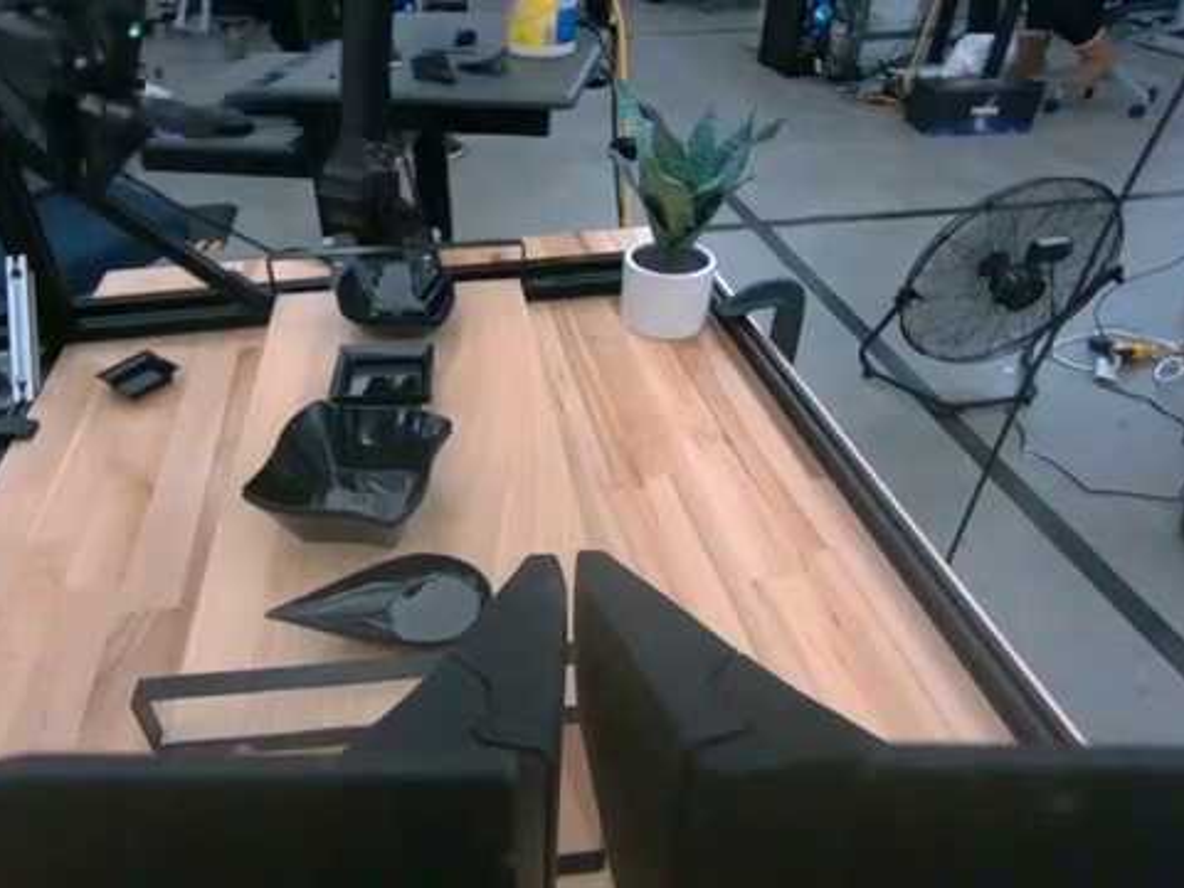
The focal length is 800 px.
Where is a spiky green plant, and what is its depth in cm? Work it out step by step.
Pixel: (684, 173)
Edges: (665, 258), (694, 126)
Apparent span = sqrt((694 - 665)^2 + (258 - 126)^2) = 135 px
Physical span: about 13.2 cm
Distance from the camera = focal length * physical span / apparent span = 800 * 13.2 / 135 = 78.2 cm
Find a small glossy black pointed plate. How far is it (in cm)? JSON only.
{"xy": [410, 603], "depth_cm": 35.8}
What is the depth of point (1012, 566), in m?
1.728
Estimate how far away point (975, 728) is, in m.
0.484
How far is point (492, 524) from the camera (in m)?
0.424
